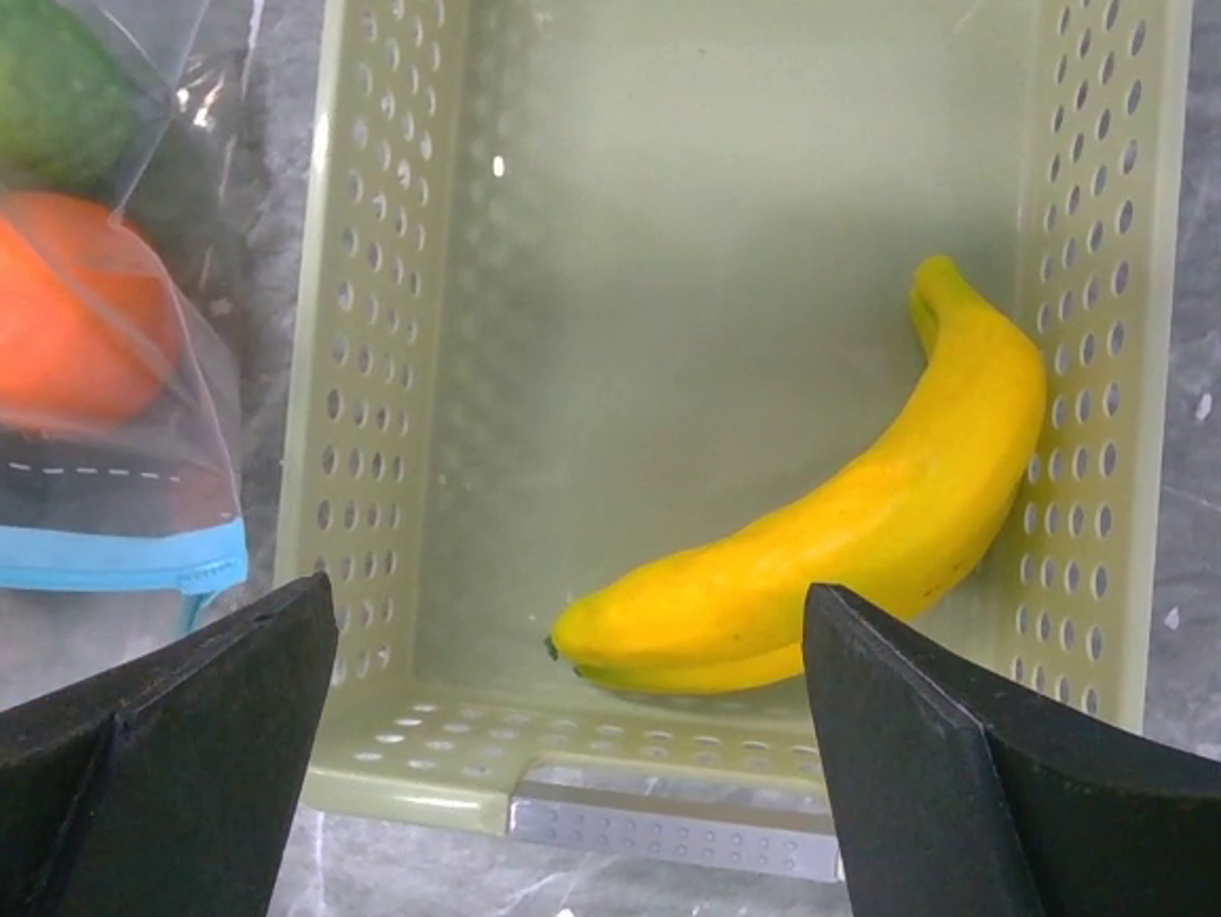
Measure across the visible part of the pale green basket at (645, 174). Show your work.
Actual size ≈ 20.8 cm
Edge pixels: (293, 384), (1159, 442)
Size in pixels = √((1159 − 293)² + (442 − 384)²) = 868 px
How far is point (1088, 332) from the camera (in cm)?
24.0
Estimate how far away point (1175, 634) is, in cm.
28.4
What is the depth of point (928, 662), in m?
0.103
